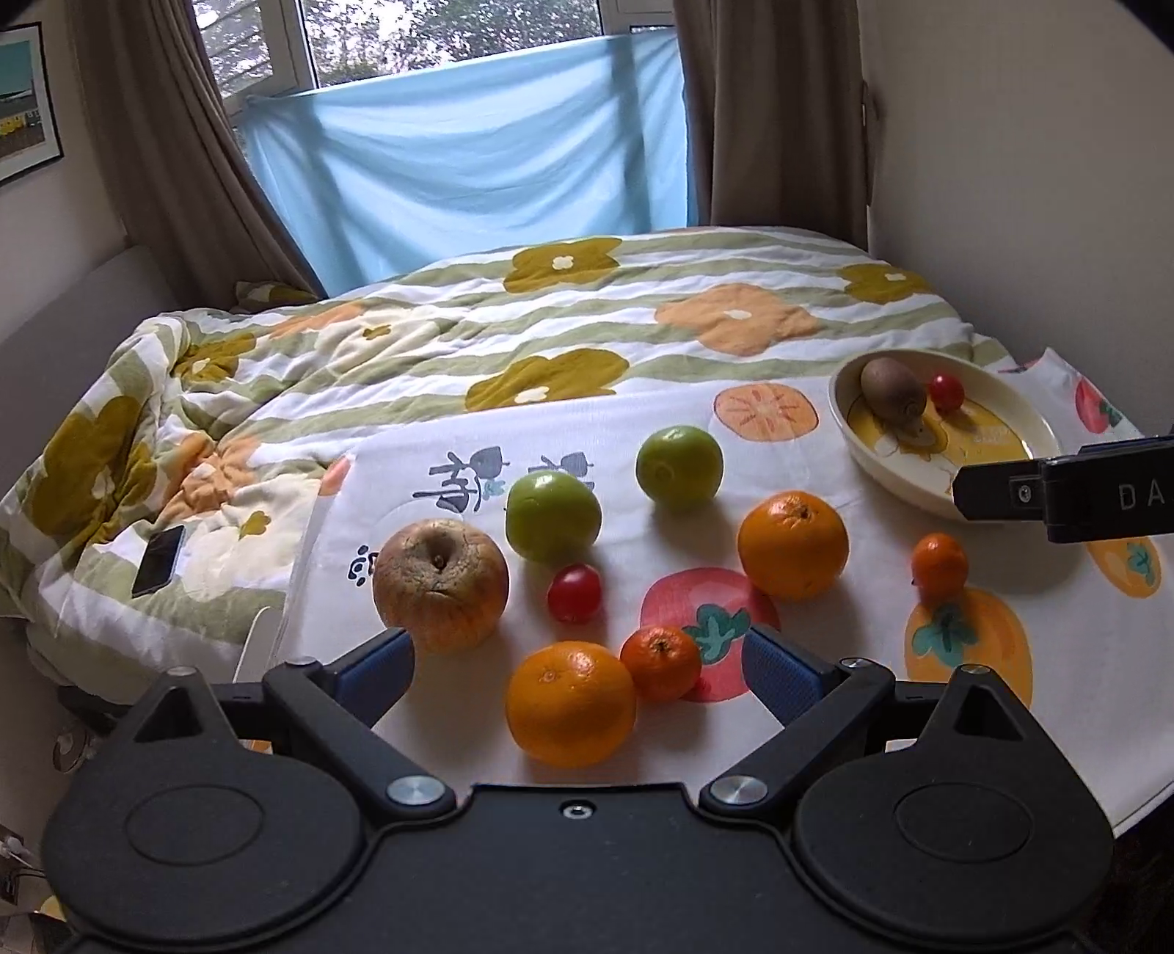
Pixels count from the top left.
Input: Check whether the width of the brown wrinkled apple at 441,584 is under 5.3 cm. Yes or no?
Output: No
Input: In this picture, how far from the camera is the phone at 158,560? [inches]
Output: Approx. 25.2 in
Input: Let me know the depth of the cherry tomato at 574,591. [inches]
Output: Approx. 11.1 in
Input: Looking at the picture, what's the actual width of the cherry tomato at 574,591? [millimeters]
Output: Approx. 29 mm
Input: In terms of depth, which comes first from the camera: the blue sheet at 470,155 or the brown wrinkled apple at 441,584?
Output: The brown wrinkled apple
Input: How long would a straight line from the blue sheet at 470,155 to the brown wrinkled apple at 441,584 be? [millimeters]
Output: Approx. 1515 mm
